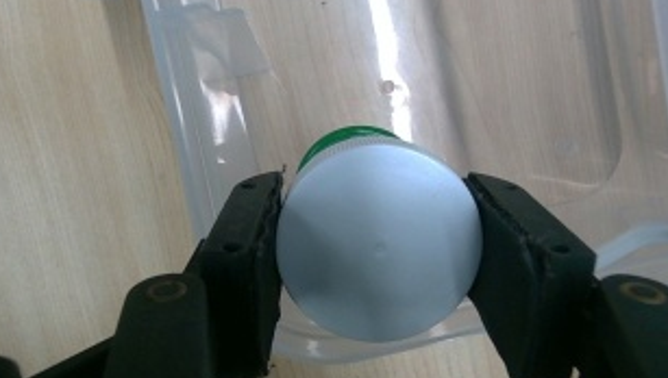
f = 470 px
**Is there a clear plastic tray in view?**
Yes, a clear plastic one.

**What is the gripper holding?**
It is holding a container by its round, pale lid.

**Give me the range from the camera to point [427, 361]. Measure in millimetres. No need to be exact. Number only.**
236

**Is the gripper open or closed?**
Partly open, closed around an object.

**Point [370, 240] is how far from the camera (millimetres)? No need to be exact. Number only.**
88

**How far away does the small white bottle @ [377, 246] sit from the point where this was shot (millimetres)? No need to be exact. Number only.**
88

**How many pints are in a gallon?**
There are 8 pints in a gallon.

